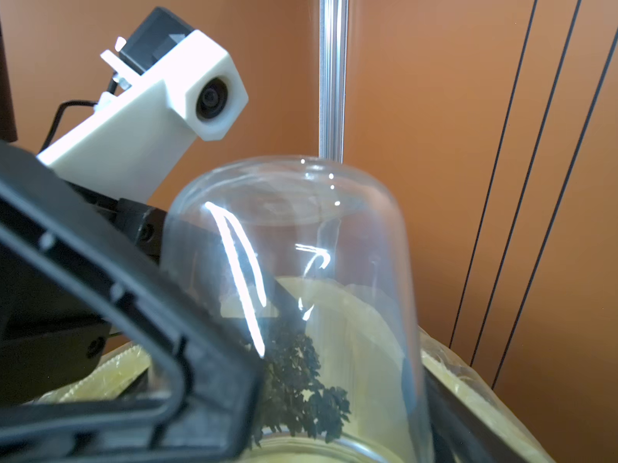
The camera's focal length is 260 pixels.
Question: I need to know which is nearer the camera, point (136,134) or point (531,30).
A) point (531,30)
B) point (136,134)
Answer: B)

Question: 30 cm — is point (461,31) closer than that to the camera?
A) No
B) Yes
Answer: A)

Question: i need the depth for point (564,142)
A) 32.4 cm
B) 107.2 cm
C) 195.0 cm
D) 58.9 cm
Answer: A)

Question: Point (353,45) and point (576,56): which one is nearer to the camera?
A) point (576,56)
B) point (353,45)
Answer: A)

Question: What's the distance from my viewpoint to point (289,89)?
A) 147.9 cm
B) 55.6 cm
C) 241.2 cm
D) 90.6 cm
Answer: B)

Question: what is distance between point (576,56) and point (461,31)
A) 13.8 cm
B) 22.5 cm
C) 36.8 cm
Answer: A)

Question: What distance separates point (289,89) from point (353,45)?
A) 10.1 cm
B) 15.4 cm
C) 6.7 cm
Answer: B)

